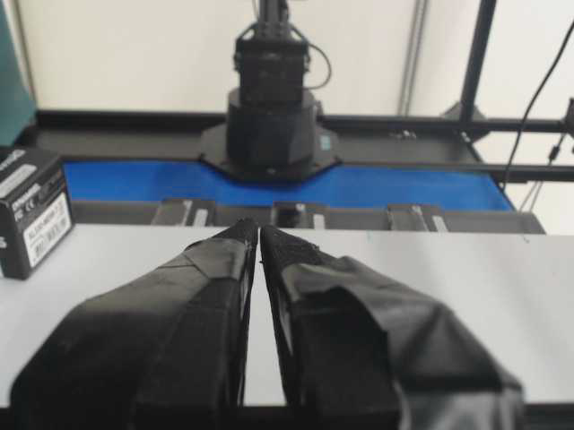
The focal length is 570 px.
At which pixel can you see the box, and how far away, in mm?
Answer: x=31, y=210, 312 millimeters
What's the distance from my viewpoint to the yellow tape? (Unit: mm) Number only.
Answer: not in view
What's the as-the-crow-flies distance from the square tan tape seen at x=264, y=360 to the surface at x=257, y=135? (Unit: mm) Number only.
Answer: not in this picture
